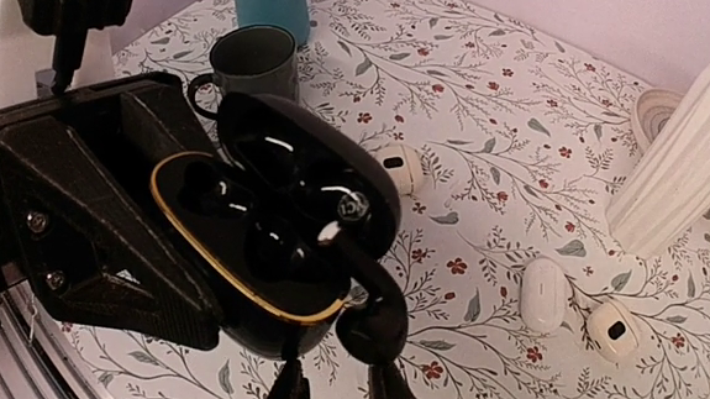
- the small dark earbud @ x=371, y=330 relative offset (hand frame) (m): right by 0.007, up by 0.019, back by 0.002
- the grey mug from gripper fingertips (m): 0.404
